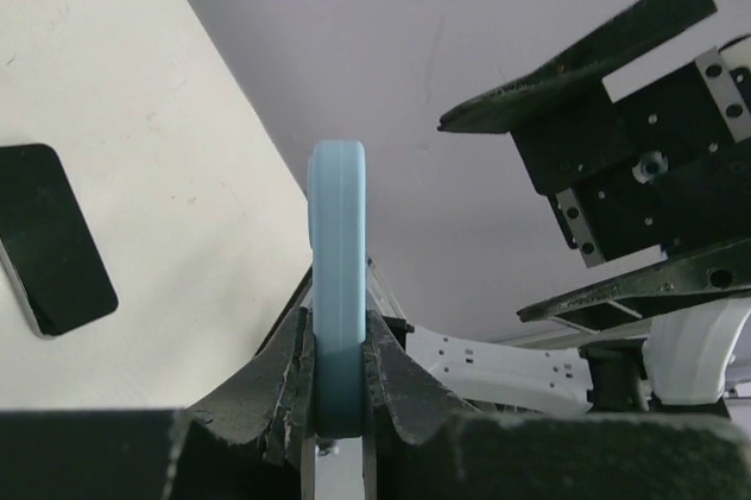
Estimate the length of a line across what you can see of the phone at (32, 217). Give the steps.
Physical size: about 14.4 cm
Endpoints: (2, 147), (79, 326)
Apparent size = sqrt((79 - 2)^2 + (326 - 147)^2) = 195 px
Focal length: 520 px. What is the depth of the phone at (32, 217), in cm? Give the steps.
Depth = focal length * physical size / apparent size = 520 * 14.4 / 195 = 38.4 cm
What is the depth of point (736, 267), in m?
0.22
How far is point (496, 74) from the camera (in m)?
0.64
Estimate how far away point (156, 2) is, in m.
0.59
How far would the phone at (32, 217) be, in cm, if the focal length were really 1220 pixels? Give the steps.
Depth = focal length * physical size / apparent size = 1220 * 14.4 / 195 = 90.1 cm
